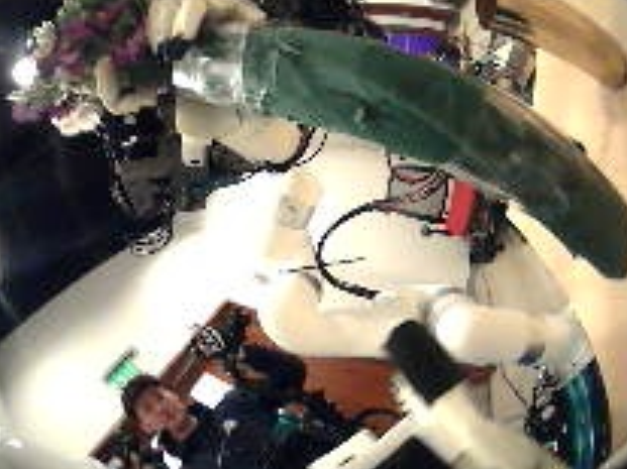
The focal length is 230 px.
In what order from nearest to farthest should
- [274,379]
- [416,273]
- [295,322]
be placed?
[295,322] < [274,379] < [416,273]

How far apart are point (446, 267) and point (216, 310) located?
82.53 inches

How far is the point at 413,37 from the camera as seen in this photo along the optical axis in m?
1.29

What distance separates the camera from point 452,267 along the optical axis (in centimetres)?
204.0

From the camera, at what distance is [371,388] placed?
1510 millimetres

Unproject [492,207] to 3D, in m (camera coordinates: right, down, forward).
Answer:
(1.350, -0.189, 1.469)

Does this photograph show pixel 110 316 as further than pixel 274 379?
Yes

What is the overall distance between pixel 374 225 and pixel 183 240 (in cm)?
206.0

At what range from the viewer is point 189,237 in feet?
7.78

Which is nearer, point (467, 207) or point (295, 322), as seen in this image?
point (295, 322)

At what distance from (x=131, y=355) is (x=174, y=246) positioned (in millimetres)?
1283

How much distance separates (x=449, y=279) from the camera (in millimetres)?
1994

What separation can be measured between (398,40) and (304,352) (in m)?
2.06

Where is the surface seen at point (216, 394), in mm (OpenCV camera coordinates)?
(-641, 1113, 1297)

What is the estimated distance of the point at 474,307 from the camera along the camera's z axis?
0.31 metres

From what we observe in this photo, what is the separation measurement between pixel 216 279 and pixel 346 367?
1.32 metres

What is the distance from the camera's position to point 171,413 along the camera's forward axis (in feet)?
1.82

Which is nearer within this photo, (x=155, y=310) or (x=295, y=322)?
(x=295, y=322)

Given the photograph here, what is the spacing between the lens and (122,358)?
45.02 inches

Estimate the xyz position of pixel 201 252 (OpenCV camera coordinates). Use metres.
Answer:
(-1.148, 0.196, 2.196)

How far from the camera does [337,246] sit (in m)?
2.23

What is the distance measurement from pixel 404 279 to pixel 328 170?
53.90 inches

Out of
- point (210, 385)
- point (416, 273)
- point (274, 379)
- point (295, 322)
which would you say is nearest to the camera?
point (295, 322)
